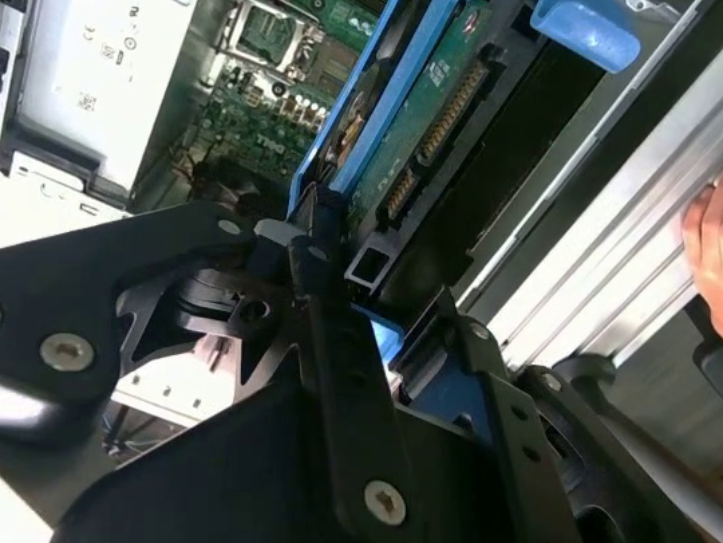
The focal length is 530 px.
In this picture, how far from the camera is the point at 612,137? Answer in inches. 12.4 in
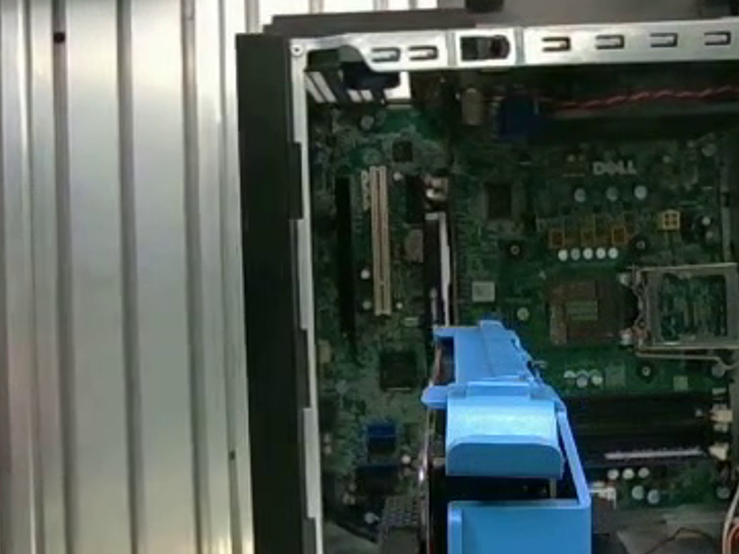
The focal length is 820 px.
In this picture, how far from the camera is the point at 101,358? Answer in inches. 20.3 in
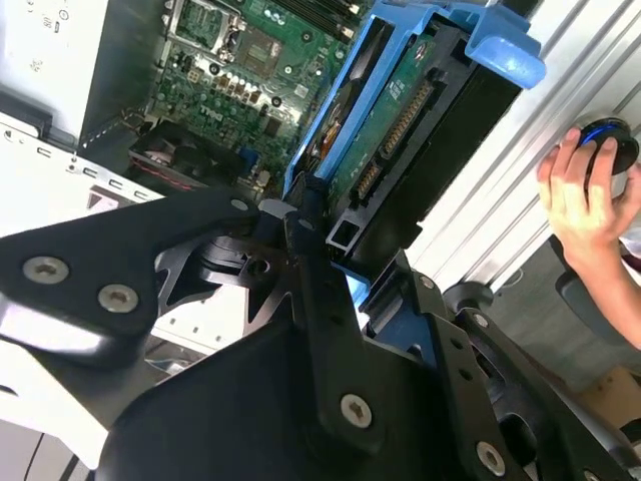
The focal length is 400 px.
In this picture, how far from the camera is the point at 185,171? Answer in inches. 13.7 in
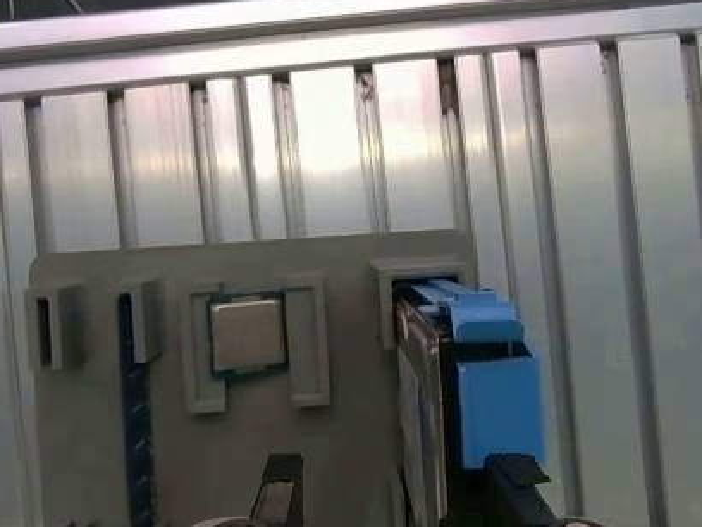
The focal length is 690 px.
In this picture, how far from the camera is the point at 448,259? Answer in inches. 12.2 in
